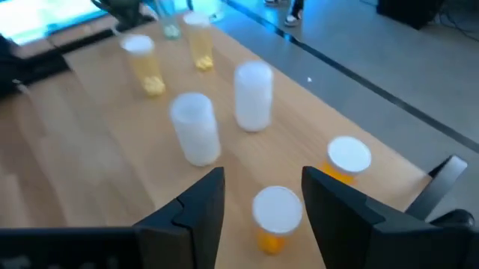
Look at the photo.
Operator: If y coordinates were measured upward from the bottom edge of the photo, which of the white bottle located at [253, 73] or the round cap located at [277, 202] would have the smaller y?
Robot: The round cap.
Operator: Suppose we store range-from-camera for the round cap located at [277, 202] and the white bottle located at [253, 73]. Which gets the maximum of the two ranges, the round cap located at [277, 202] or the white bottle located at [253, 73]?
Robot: The white bottle.
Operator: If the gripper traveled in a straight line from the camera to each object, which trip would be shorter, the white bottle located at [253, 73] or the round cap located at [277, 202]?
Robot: The round cap.
